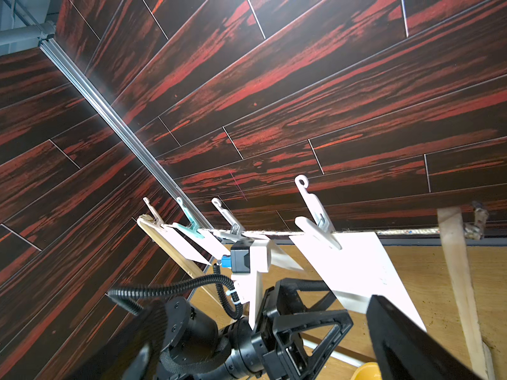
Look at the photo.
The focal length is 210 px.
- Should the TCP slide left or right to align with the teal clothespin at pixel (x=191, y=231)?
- Left.
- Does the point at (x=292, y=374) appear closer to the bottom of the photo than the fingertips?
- Yes.
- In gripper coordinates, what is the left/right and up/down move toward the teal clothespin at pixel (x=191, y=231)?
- Left 128 mm; down 139 mm.
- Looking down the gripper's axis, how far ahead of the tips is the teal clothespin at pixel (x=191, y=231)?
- 234 mm.
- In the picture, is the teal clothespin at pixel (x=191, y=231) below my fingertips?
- No.
